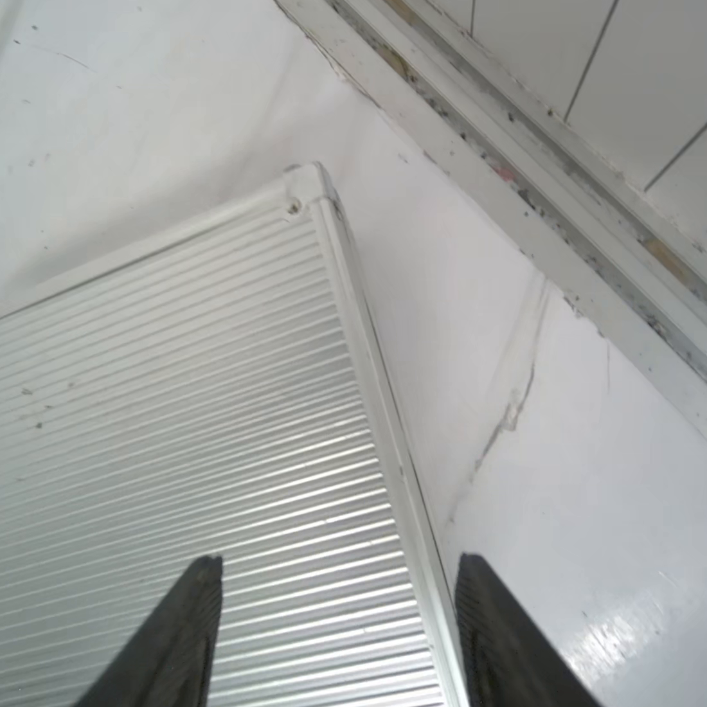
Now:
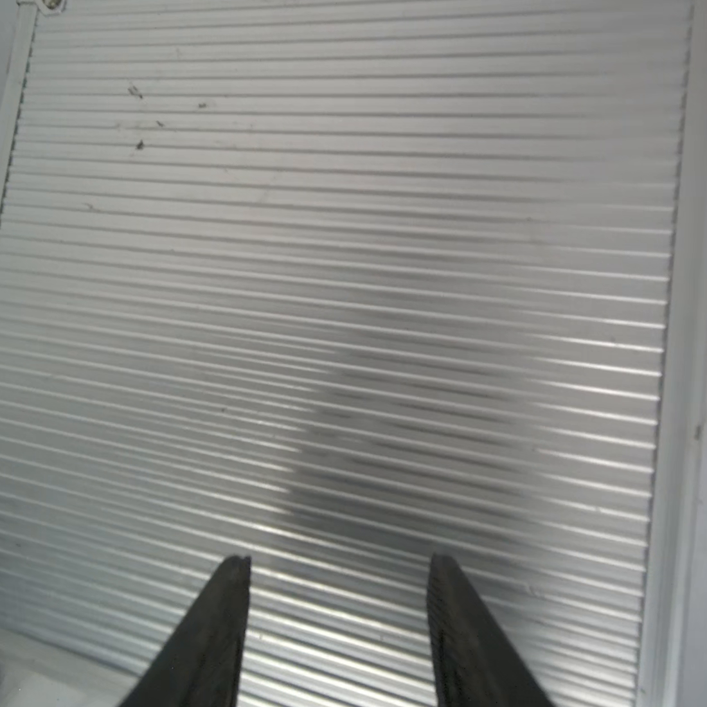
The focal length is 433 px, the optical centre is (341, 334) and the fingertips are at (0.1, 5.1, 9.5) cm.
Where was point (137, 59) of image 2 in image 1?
[21, 369]
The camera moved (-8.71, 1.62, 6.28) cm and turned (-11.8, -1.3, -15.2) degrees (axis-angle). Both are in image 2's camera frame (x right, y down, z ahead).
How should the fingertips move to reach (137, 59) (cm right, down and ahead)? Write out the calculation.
In image 1: (21, 369)
Lens distortion: small, but non-square pixels can throw off triangulation
Estimated depth: about 13.8 cm
Right of the camera: about -6.5 cm
Down from the camera: about -8.2 cm
Offset = (right, down, depth) - fingertips = (-6.5, -8.2, 13.8) - (0.1, 5.1, 9.5) = (-6.6, -13.3, 4.3) cm
Would the fingertips close on that exact spot? no
